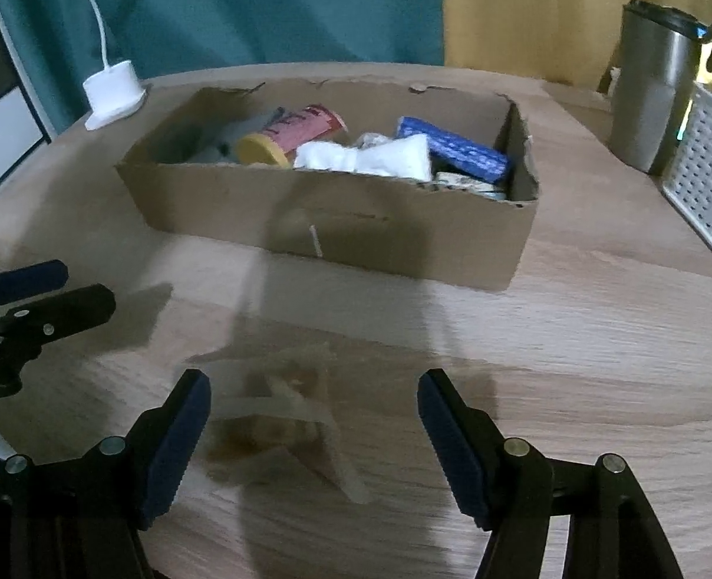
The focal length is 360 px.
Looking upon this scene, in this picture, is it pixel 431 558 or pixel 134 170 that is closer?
pixel 431 558

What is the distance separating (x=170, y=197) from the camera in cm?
20.6

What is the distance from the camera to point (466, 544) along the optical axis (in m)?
0.12

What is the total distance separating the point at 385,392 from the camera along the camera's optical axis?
0.553ft

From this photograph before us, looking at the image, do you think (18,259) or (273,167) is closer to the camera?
(273,167)

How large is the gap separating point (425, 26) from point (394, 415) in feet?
1.60

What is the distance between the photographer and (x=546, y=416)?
0.15 metres

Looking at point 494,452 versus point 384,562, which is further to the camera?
point 384,562

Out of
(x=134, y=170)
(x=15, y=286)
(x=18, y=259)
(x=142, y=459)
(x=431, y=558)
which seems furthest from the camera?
(x=18, y=259)

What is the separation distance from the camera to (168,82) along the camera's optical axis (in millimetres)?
499

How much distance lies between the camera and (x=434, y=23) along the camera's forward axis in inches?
15.40

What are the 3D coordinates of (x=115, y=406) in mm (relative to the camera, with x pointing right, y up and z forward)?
(-133, -68, 164)

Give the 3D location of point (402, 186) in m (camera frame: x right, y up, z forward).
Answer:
(0.021, 0.044, 0.152)

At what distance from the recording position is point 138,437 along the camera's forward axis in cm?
7.0

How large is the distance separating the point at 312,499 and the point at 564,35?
0.56 metres

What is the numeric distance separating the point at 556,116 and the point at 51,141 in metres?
0.82

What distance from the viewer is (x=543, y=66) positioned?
0.39m

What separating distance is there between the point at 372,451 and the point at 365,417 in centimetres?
1.7

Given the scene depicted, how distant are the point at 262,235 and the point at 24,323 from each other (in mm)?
145

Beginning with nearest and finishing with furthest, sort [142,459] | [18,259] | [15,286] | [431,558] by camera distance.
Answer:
[142,459] → [431,558] → [15,286] → [18,259]

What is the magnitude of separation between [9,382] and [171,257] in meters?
0.16

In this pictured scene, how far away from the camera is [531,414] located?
0.503 feet

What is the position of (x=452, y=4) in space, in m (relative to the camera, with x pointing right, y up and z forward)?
(0.140, 0.367, 0.356)
